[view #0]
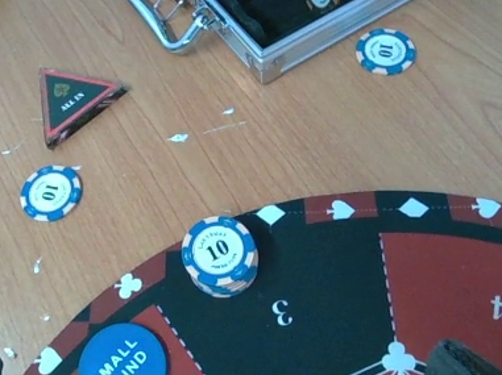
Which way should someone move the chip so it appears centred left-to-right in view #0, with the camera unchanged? right
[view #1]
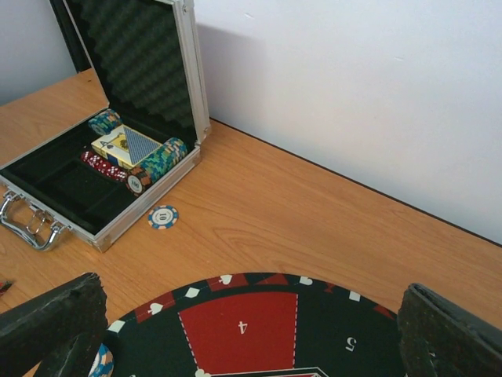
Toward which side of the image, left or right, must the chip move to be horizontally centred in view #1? right
